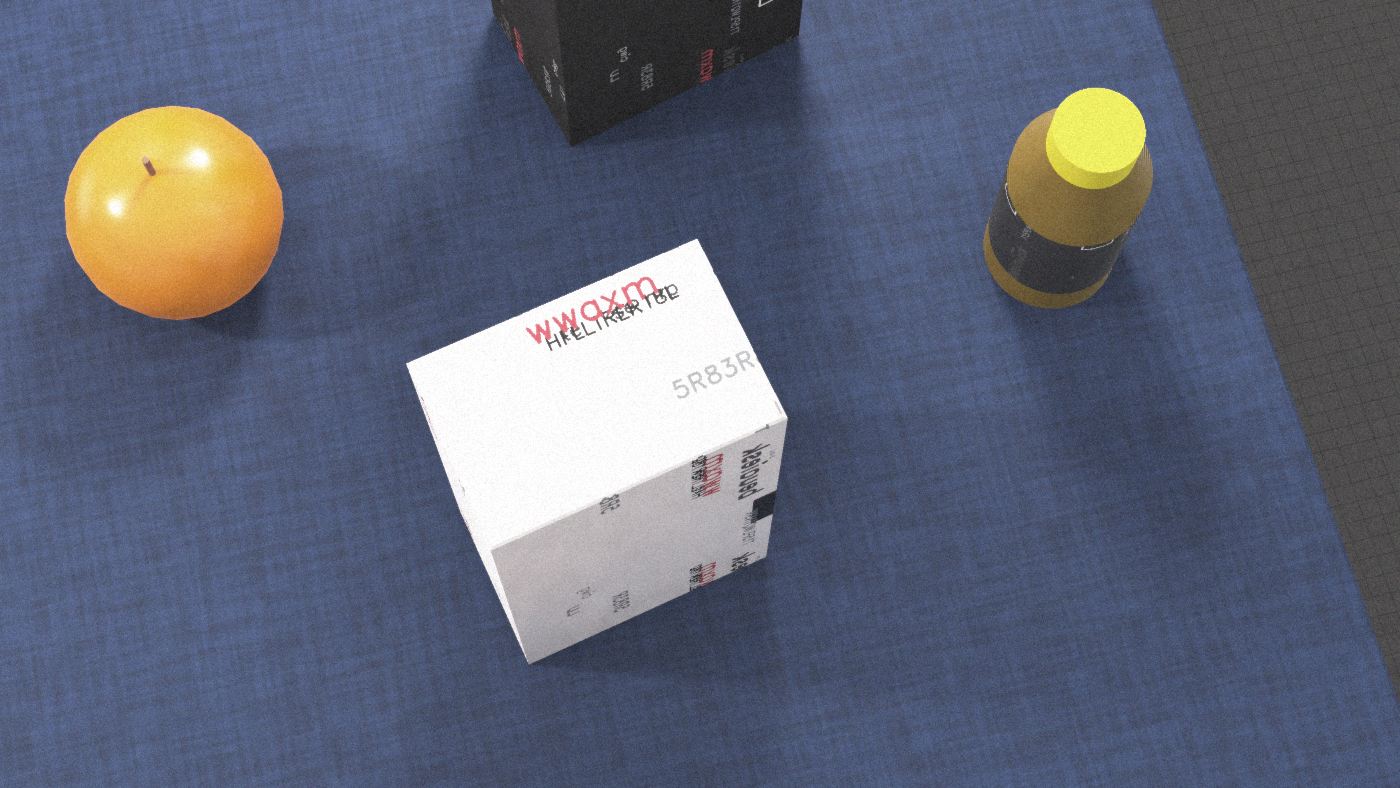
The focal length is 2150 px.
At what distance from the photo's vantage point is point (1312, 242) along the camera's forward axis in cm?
162.7

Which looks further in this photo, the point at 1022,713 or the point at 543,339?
the point at 1022,713

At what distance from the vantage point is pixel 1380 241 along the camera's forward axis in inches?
64.08

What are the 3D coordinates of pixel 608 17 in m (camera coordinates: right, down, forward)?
(-0.031, -0.126, 0.721)

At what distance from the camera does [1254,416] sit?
30.22 inches

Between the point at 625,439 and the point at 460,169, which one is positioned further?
the point at 460,169

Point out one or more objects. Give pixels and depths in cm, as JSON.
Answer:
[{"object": "box", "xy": [608, 447], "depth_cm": 59.5}]

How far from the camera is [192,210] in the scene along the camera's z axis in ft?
2.358

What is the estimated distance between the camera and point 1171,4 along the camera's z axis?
1.690m

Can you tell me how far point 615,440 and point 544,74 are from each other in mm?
223

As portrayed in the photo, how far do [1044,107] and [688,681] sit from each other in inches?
10.03

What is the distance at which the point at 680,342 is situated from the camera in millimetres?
605

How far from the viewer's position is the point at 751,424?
59.8 cm

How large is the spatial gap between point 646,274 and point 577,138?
194 mm

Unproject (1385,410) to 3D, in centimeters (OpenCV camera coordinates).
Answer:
(50.5, 1.2, 158.5)

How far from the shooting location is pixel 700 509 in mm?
648

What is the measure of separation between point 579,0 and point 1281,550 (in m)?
0.308

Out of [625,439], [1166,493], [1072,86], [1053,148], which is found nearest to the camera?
[625,439]
